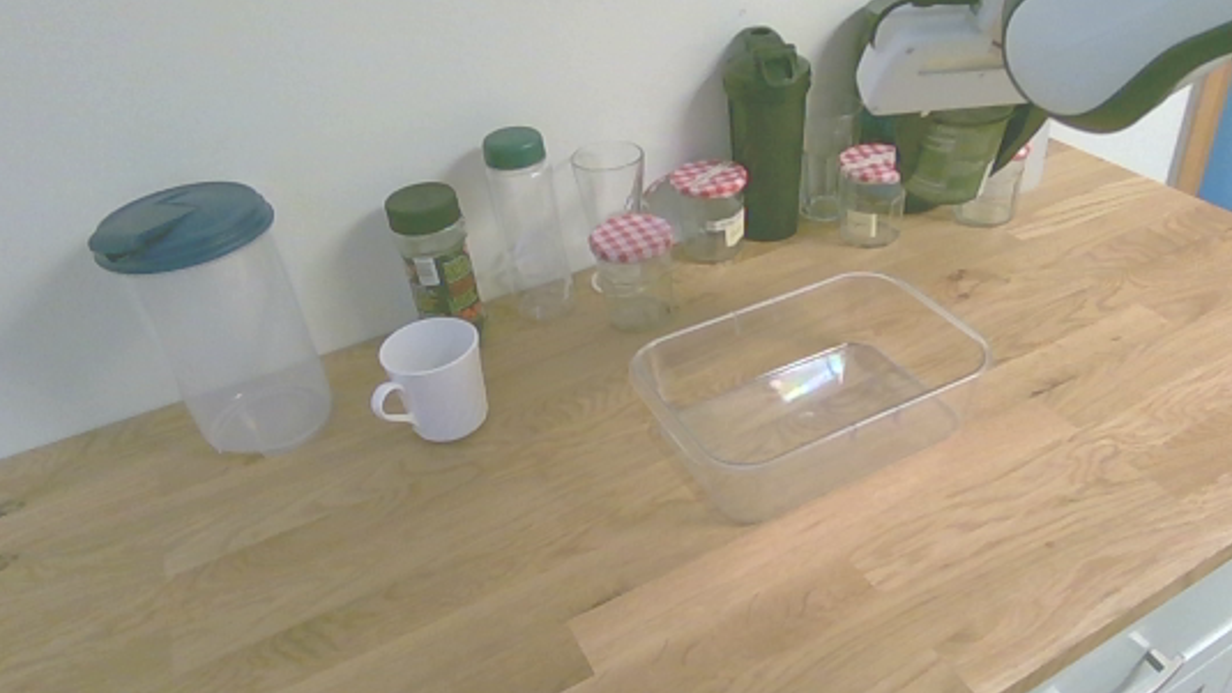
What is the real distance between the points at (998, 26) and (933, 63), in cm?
5.1
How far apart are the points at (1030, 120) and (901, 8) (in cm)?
17.5
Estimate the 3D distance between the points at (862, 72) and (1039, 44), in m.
0.211
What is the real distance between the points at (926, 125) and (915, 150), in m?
0.030
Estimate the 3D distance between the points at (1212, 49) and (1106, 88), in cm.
5.0
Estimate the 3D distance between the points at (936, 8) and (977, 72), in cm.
6.4
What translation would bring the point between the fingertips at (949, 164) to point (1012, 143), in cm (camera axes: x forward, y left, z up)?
-3.1, -4.1, 1.0
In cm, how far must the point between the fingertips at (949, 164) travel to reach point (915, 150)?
5.9
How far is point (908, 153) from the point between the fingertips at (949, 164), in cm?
6.2
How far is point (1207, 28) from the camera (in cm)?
39.3
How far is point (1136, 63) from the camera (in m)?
0.423
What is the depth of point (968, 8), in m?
0.593
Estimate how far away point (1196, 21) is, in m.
0.395
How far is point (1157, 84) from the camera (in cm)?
42.6
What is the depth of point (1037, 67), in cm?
45.7
